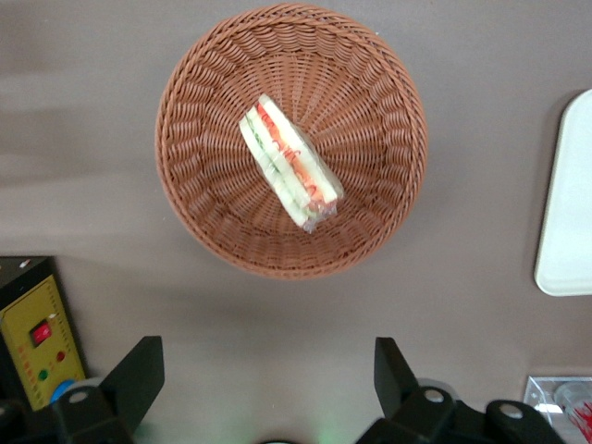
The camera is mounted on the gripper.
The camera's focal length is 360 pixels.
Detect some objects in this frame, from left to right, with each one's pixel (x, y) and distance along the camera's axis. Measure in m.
1. yellow black control box: [40, 357]; 0.474 m
2. wrapped sandwich: [306, 188]; 0.333 m
3. brown wicker basket: [331, 75]; 0.392 m
4. white plastic tray: [563, 267]; 0.478 m

